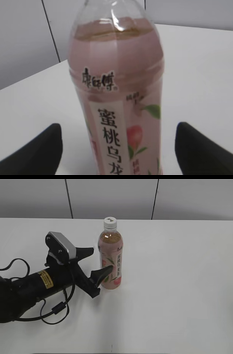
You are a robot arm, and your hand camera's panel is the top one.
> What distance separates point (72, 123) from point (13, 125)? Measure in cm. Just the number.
9.7
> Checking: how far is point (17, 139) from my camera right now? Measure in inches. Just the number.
10.8
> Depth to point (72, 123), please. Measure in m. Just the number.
0.290
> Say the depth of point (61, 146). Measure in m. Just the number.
0.120
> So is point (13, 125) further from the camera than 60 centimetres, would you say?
no
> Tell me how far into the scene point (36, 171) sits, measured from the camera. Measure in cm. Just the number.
8.6
